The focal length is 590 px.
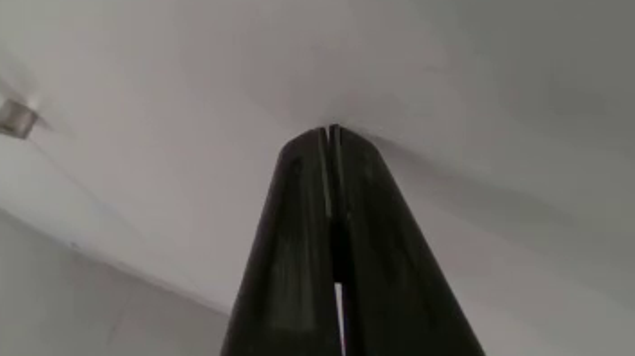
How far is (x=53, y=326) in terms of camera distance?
3.111 ft

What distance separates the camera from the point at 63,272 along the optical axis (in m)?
0.98

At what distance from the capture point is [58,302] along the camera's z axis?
95.9 centimetres

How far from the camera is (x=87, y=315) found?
951 millimetres

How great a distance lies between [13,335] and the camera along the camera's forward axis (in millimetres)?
945
